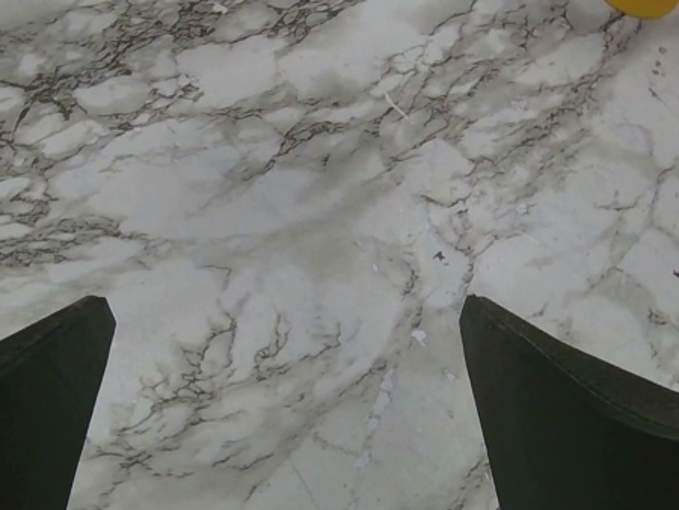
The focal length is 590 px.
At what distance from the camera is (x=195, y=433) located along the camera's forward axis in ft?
0.958

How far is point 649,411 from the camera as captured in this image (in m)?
0.079

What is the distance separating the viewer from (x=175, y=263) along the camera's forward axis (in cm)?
30.8

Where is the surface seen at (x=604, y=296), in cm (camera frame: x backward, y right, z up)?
(-35.5, 15.6, -2.4)

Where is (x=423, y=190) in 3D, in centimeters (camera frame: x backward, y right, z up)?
(-34.6, 4.8, 3.7)

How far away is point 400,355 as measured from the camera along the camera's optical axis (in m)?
0.322

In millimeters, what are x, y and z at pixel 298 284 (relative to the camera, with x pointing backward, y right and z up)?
(-319, -23, -16)

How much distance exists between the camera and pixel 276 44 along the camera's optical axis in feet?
1.141

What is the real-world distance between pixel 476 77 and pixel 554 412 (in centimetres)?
31.1

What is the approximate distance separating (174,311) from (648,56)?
13.82 inches

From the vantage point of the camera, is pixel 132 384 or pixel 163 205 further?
pixel 163 205

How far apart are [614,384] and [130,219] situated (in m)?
0.267

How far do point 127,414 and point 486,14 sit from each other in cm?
32.3

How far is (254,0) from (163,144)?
0.108 meters

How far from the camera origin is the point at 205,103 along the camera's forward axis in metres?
0.330

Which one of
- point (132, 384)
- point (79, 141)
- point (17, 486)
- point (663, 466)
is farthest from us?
point (79, 141)

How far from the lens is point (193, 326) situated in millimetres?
303

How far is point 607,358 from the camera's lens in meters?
0.347

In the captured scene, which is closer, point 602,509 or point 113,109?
point 602,509

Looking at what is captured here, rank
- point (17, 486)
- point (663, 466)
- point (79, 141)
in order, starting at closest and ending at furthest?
1. point (663, 466)
2. point (17, 486)
3. point (79, 141)

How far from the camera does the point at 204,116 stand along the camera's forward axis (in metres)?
0.329

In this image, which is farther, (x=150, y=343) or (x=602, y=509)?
(x=150, y=343)

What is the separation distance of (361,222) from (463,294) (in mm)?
71
